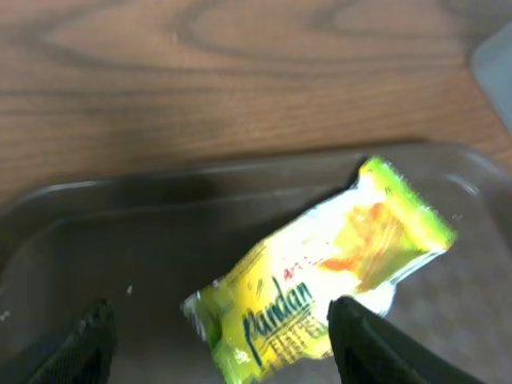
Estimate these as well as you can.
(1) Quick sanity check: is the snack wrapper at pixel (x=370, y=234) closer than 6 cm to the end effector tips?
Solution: nope
